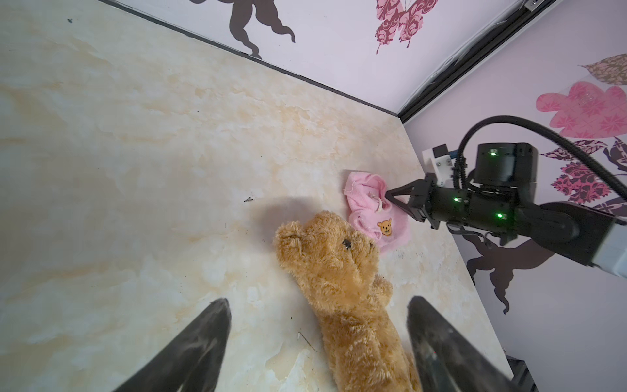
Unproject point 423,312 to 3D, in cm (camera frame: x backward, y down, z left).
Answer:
(-8.7, 4.7, -4.2)

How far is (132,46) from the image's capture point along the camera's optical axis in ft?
1.039

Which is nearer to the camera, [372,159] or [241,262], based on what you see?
[241,262]

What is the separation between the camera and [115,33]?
1.019 feet

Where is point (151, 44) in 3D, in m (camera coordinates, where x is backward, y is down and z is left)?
(-0.336, -0.204, 0.255)

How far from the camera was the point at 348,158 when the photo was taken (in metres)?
0.499

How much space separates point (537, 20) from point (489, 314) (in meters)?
0.727

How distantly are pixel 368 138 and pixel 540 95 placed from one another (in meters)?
0.426

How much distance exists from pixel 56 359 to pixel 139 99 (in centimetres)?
26.5

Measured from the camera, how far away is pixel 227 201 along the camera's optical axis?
0.299 m

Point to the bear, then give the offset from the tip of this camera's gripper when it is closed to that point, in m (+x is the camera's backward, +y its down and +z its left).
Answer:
(338, 281), offset (-0.152, 0.049, -0.025)

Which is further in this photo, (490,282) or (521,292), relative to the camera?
(490,282)

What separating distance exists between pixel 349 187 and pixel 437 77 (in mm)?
553

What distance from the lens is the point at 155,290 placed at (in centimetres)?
22.0

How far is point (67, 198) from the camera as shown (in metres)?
0.212

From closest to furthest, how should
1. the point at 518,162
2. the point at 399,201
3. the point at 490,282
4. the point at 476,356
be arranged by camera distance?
the point at 476,356, the point at 518,162, the point at 399,201, the point at 490,282

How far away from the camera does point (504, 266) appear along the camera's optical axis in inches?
22.93

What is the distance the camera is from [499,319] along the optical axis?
587mm
